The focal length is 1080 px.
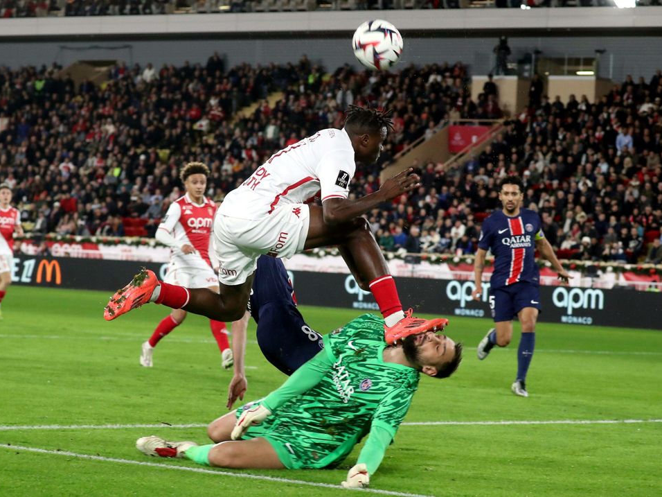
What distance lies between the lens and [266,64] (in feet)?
130

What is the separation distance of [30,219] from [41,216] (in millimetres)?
653

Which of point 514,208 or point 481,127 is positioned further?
point 481,127

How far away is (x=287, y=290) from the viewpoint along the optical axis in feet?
24.0

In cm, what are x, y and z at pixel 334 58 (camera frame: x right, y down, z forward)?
(13, -658, 3741)

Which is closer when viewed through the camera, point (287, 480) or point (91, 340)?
point (287, 480)

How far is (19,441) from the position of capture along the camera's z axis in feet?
22.3

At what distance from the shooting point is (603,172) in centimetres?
2634

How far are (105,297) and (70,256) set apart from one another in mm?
3507

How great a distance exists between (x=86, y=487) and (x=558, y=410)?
220 inches

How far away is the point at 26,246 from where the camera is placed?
90.9ft

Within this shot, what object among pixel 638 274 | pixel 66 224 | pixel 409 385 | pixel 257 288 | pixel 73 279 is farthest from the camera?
pixel 66 224

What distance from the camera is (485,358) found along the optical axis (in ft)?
43.9

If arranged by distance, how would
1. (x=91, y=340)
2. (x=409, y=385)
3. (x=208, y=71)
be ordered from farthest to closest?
(x=208, y=71)
(x=91, y=340)
(x=409, y=385)

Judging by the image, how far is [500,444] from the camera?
7789 millimetres

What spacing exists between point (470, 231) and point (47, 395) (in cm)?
1638

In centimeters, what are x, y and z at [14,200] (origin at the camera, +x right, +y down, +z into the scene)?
(-1066, -161, 3632)

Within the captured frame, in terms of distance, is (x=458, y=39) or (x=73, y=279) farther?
(x=458, y=39)

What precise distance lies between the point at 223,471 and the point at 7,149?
35679 millimetres

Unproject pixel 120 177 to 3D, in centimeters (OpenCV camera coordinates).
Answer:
(-684, -232, 3512)

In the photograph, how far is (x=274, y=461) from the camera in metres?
6.24

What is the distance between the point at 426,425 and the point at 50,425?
293 centimetres

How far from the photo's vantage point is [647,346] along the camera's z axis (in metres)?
17.6
